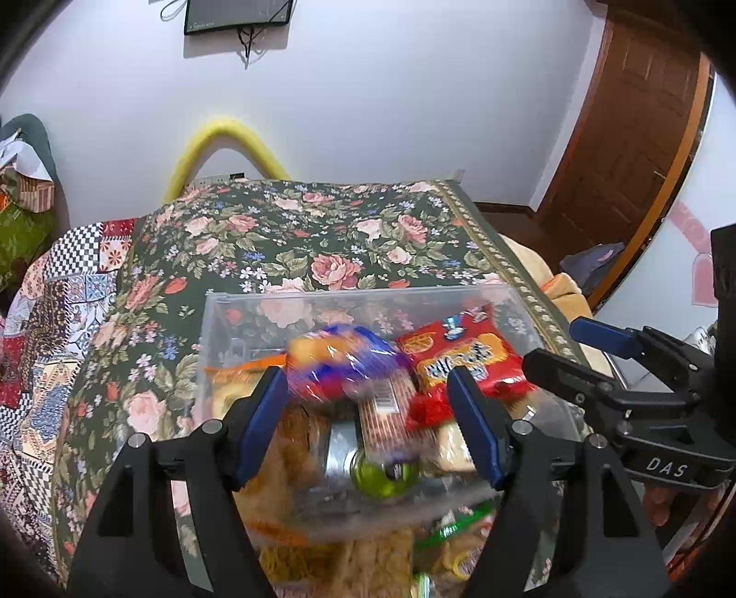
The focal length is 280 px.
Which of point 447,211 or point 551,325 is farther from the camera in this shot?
point 447,211

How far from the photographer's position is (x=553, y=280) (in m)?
0.369

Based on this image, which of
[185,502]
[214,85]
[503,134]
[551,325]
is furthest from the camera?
[503,134]

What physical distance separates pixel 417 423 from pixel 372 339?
6.2 centimetres

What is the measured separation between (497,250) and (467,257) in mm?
65

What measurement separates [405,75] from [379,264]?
1154mm

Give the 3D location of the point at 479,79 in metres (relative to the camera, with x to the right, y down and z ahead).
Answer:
(0.575, -1.135, 1.065)

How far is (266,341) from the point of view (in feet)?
0.741

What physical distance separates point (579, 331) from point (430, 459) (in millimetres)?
136

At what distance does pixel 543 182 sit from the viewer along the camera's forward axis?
1.759m

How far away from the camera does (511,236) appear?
5.562 feet

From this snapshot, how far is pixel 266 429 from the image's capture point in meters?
0.084

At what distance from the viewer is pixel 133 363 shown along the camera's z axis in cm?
19.0

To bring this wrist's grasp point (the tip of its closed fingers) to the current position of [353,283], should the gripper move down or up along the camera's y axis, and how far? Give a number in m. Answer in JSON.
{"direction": "up", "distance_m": 0.051}

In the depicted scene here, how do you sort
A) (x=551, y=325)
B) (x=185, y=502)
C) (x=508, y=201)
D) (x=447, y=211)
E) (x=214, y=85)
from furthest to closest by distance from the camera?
(x=508, y=201), (x=214, y=85), (x=447, y=211), (x=551, y=325), (x=185, y=502)

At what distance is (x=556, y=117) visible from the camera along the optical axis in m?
1.352

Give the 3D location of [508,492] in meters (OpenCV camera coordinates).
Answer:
(0.033, 0.047, 0.049)

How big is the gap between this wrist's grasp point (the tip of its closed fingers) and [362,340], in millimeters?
34

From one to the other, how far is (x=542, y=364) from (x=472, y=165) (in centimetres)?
172.7

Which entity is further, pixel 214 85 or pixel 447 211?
pixel 214 85

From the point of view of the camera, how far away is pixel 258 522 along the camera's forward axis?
3.83 inches

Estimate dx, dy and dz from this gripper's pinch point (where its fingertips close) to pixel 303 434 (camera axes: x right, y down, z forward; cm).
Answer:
(-3.9, 4.9, 2.4)

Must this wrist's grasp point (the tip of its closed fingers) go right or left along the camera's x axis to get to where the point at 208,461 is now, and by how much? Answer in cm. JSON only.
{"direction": "left", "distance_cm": 4.2}

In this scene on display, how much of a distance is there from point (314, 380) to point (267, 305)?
73mm

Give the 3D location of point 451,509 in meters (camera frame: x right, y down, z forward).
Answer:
(0.065, 0.168, 0.170)

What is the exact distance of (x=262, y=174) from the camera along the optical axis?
1.138 metres

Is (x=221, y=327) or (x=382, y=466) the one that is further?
(x=221, y=327)
